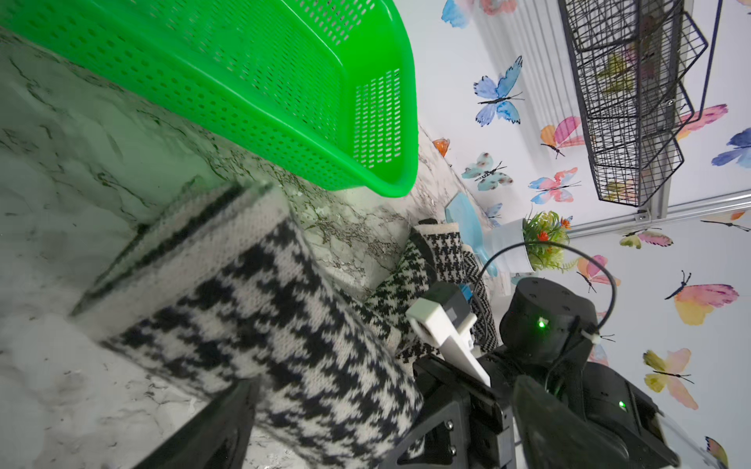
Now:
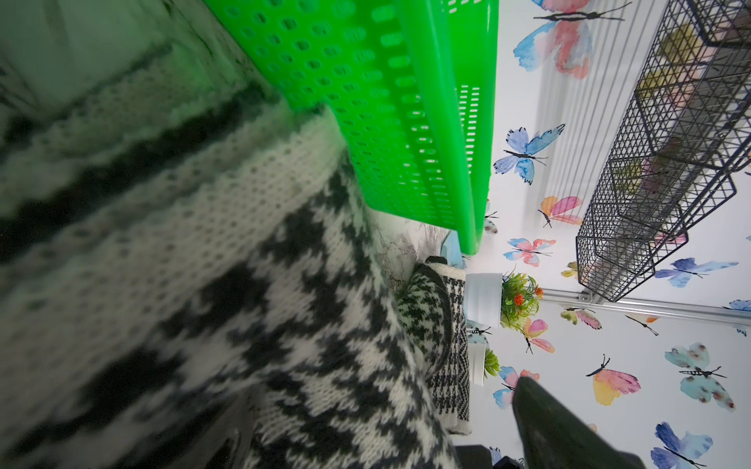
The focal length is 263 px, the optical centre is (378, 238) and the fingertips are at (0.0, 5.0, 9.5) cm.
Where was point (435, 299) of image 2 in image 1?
[418, 264]
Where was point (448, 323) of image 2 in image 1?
[433, 278]
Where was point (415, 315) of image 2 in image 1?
[399, 282]
